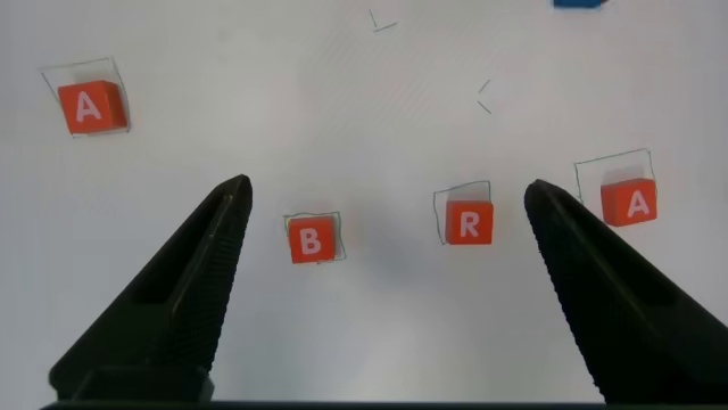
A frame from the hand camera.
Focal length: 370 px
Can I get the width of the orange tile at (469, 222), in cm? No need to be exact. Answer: 3
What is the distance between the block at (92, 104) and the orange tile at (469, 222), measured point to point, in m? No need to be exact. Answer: 0.26
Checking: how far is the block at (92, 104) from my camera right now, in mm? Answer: 235
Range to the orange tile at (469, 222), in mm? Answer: 256
